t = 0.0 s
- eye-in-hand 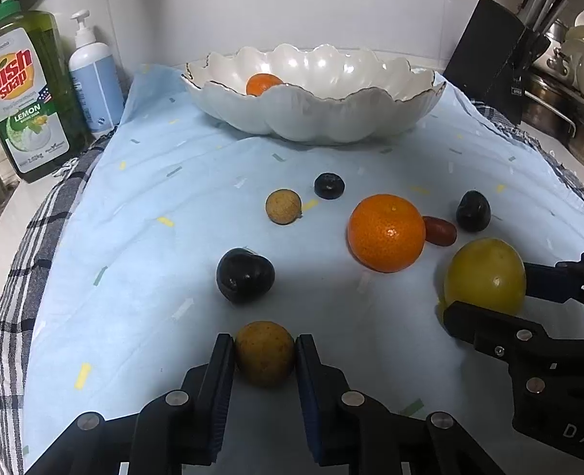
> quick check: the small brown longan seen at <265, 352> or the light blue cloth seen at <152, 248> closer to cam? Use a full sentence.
The nearer to the camera, of the small brown longan seen at <265, 352> and the light blue cloth seen at <152, 248>, is the small brown longan.
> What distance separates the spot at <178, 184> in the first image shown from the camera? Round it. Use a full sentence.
The spot at <178, 184> in the first image shown is at a depth of 22 cm.
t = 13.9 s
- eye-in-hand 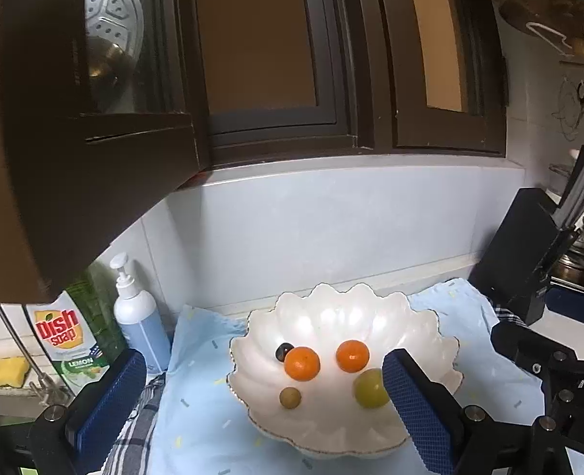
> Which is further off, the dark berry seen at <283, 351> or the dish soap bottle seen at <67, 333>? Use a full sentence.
Of the dark berry seen at <283, 351> and the dish soap bottle seen at <67, 333>, the more distant from the viewpoint is the dark berry.
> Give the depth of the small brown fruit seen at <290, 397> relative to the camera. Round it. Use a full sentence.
The small brown fruit seen at <290, 397> has a depth from the camera of 31 cm.
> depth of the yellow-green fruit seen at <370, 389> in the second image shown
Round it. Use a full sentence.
The camera sees the yellow-green fruit seen at <370, 389> in the second image shown at a depth of 30 cm.
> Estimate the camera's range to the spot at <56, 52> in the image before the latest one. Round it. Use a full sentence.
The camera is separated from the spot at <56, 52> in the image before the latest one by 21 cm.
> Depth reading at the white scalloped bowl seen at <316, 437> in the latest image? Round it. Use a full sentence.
Looking through the camera, the white scalloped bowl seen at <316, 437> in the latest image is about 27 cm away.
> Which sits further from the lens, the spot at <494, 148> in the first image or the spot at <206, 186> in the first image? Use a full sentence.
Measured from the camera, the farther of the spot at <206, 186> in the first image and the spot at <494, 148> in the first image is the spot at <494, 148> in the first image.
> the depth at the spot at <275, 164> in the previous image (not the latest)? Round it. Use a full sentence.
Seen from the camera, the spot at <275, 164> in the previous image (not the latest) lies at a depth of 24 cm.
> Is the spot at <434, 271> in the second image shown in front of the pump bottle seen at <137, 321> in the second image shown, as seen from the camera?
no
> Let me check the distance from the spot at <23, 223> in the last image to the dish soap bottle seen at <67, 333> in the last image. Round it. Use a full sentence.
A straight line from the spot at <23, 223> in the last image to the dish soap bottle seen at <67, 333> in the last image would be 27 cm long.
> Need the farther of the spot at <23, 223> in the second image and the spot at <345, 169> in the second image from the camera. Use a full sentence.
From the camera's viewpoint, the farther of the spot at <23, 223> in the second image and the spot at <345, 169> in the second image is the spot at <345, 169> in the second image.
